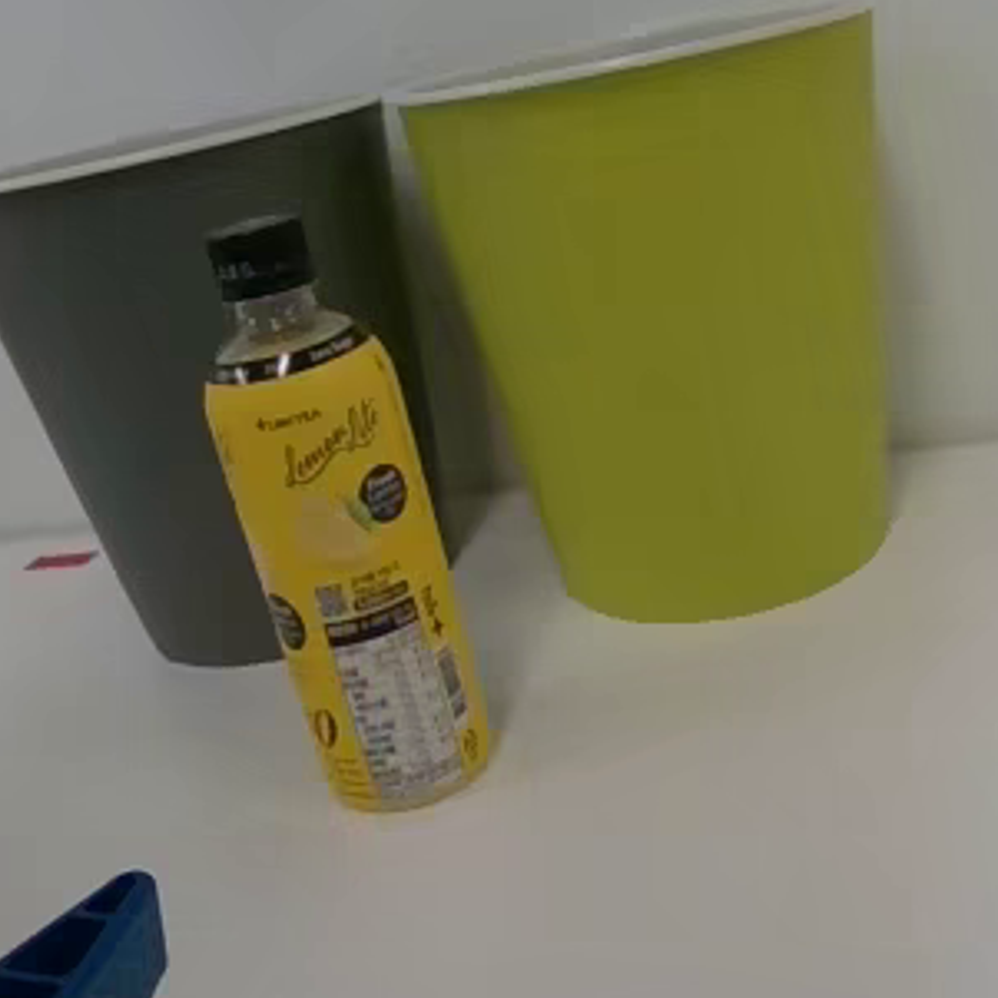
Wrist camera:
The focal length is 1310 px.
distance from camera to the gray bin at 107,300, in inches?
20.1in.
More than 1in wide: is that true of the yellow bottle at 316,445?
Yes.
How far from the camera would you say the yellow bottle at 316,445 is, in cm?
41.0cm.
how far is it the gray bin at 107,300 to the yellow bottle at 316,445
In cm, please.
16.0cm.
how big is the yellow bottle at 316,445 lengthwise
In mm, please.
207mm.
